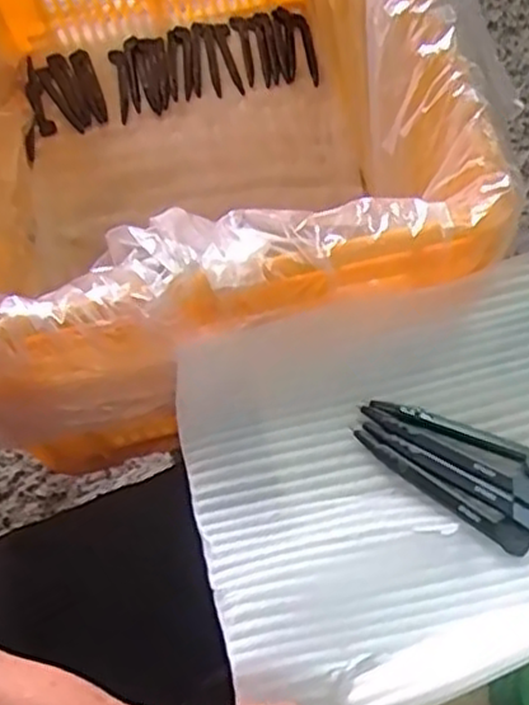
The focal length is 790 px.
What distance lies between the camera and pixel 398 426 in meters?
0.400

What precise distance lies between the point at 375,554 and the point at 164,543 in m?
0.188

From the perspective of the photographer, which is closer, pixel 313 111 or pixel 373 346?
pixel 373 346

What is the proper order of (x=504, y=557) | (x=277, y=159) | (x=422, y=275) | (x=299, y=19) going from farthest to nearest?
(x=299, y=19)
(x=277, y=159)
(x=422, y=275)
(x=504, y=557)

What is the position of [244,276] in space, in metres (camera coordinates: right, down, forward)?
(-0.010, -0.040, 0.412)

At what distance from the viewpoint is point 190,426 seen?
0.403 metres

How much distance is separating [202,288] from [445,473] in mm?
154

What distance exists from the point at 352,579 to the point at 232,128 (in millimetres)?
516

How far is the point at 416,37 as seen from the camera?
48.3 centimetres

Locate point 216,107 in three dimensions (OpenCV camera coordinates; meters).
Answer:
(-0.047, -0.243, 0.777)

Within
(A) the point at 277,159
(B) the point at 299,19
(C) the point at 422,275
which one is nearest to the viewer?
(C) the point at 422,275

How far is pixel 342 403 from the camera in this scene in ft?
1.348

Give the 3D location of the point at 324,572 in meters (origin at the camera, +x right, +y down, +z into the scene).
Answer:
(0.028, 0.100, 0.358)

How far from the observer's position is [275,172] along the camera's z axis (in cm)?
71.4

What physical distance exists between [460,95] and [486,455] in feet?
0.683

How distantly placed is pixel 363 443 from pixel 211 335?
0.098 metres

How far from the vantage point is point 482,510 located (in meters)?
0.381

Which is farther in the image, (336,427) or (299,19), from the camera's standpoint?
(299,19)

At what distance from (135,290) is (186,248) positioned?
0.035 metres

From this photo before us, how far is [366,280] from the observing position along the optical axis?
0.448 metres

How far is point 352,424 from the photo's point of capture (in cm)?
40.8

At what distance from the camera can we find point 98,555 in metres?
0.494

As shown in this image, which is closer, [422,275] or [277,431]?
[277,431]
